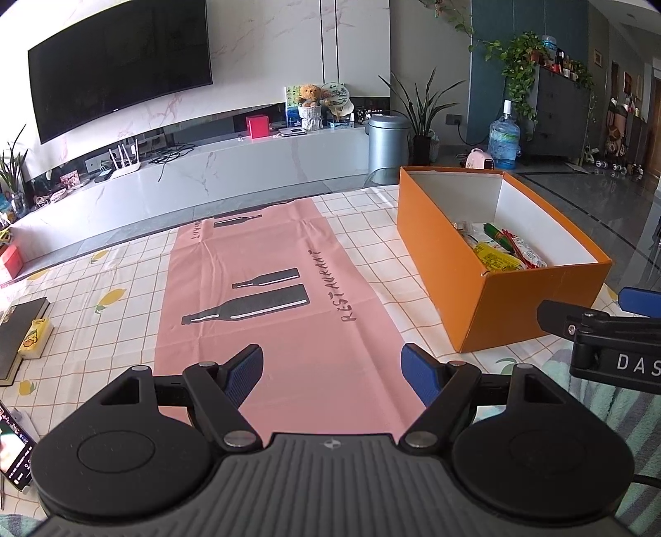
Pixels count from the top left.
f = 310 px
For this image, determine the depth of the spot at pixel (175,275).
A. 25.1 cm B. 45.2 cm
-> B.
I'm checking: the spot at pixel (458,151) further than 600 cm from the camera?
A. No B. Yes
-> A.
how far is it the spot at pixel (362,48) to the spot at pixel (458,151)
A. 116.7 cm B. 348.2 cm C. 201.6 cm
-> A.
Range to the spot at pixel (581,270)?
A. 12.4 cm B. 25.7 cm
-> B.
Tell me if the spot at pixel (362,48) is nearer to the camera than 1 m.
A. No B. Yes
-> A.
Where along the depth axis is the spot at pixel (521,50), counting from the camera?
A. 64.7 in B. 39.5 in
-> A.
